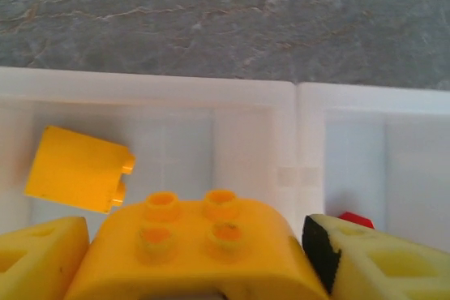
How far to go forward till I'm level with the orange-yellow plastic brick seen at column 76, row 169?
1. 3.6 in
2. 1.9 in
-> 2. 1.9 in
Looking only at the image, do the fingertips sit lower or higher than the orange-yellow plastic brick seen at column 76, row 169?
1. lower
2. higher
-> 1. lower
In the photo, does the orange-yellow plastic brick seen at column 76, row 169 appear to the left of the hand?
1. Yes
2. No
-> 1. Yes
